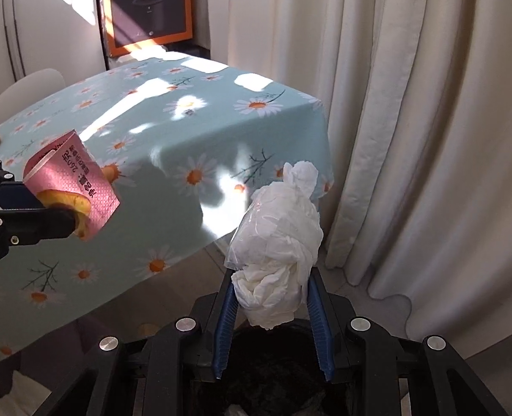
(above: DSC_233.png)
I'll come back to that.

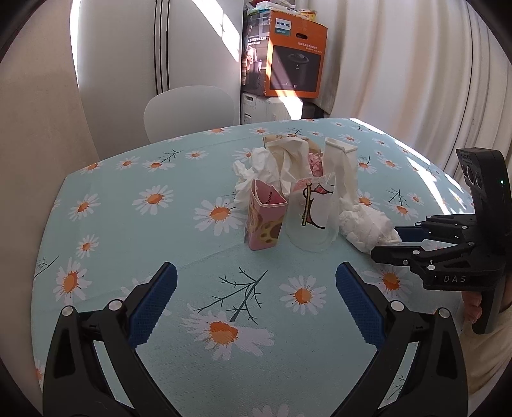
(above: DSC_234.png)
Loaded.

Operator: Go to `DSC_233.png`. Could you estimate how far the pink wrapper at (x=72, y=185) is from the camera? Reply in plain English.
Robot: Depth: 0.115 m.
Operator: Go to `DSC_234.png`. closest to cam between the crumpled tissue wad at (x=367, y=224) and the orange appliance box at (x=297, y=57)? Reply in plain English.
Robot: The crumpled tissue wad is the nearer one.
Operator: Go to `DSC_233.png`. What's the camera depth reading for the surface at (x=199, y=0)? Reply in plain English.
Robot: About 0.991 m.
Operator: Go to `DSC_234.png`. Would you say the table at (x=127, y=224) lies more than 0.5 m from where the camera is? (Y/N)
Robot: N.
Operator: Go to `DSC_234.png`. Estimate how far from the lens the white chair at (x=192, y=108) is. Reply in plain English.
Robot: Its depth is about 0.715 m.
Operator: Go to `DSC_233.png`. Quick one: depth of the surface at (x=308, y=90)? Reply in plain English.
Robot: Around 0.765 m.
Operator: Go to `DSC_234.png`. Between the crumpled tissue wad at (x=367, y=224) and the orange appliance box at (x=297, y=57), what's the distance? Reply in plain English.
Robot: Straight line: 1.121 m.
